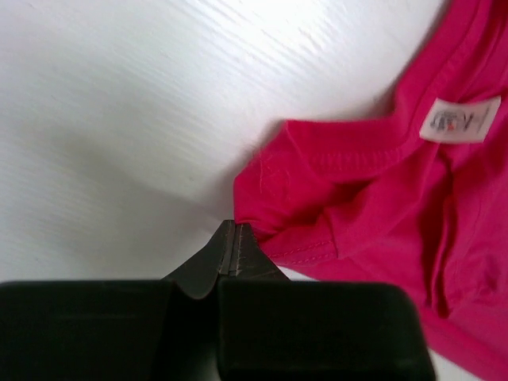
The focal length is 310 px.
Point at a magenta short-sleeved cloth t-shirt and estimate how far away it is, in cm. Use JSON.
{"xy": [362, 200], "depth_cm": 16.9}
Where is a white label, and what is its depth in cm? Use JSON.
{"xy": [452, 123], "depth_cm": 16.3}
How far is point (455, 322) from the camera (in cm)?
23.1
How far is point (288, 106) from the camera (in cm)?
16.3
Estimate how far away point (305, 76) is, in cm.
15.8
